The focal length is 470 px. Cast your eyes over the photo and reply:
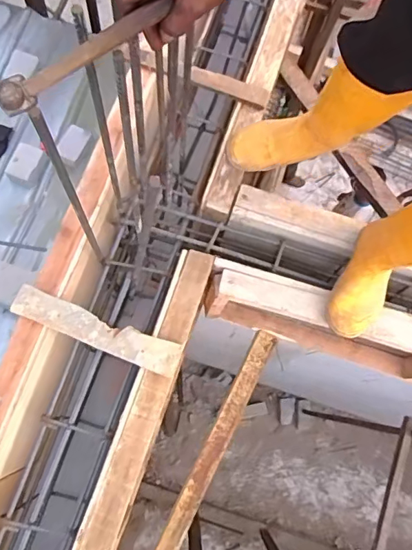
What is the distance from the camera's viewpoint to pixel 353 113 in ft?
2.563

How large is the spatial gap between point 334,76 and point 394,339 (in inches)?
21.24

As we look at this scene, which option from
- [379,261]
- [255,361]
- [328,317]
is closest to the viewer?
[379,261]

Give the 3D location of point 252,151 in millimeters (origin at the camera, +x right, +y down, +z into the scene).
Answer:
(94, -254, 978)

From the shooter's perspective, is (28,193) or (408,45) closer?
(408,45)

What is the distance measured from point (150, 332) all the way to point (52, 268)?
0.244 m

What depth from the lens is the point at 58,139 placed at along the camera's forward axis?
237.1cm

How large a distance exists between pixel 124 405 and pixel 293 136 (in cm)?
63.3

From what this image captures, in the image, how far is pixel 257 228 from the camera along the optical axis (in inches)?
41.55

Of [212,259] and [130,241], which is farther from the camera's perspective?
[130,241]

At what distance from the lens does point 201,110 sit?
146.3 cm

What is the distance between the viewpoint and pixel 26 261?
2284mm

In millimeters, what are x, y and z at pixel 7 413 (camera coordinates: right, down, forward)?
(-385, 268, 903)

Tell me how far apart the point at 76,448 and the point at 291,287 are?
699mm

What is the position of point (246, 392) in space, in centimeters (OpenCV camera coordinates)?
(10.4, 30.6, 126.2)

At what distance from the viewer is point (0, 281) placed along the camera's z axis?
2256 mm

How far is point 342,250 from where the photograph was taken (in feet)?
3.393

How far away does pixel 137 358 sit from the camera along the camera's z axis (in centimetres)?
93.2

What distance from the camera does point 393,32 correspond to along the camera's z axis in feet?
1.877

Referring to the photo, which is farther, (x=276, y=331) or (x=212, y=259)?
(x=276, y=331)

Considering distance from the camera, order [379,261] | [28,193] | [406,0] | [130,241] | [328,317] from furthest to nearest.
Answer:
[28,193] → [130,241] → [328,317] → [379,261] → [406,0]

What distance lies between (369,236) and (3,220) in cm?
198.7

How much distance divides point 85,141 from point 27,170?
35.2cm
